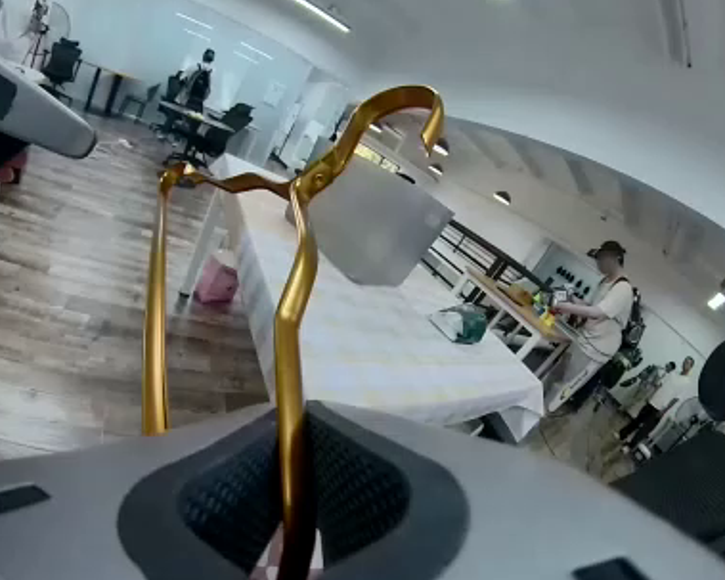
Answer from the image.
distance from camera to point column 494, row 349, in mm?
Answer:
About 898 mm from the camera.
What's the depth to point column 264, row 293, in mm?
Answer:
449 mm or so.
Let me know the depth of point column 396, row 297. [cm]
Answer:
Roughly 78 cm.
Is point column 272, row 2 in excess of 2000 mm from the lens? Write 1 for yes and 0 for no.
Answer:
1
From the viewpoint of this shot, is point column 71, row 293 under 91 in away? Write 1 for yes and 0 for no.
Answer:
1
